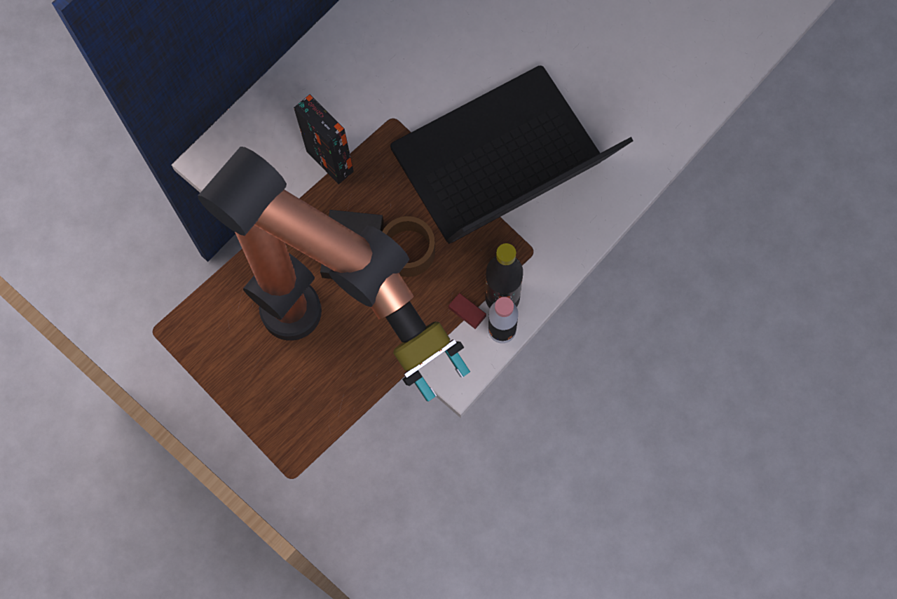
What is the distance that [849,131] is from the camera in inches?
119.54

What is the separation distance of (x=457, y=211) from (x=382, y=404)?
714mm

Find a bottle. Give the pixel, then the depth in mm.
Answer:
(504, 276), 2077 mm

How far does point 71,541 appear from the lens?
2.781m

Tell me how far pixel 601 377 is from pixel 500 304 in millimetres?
832

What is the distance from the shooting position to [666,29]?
2393 millimetres

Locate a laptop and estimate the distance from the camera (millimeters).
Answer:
(497, 153), 2311 millimeters

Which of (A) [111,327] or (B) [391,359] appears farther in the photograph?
(A) [111,327]

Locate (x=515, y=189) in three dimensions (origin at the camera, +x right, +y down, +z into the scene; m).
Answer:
(0.117, -0.192, 2.289)

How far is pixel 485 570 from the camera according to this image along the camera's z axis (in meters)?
2.751

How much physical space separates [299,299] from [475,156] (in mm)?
423

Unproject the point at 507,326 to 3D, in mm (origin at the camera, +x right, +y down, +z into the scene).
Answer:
(95, 44, 2127)

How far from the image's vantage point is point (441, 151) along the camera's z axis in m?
2.314

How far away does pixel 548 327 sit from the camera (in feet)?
9.537

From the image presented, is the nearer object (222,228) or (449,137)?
(449,137)

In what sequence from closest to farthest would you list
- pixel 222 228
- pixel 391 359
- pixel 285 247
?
pixel 285 247, pixel 391 359, pixel 222 228

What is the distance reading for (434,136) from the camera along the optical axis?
91.43 inches

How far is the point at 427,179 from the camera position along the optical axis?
7.536 ft

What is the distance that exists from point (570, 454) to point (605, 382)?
0.177 metres
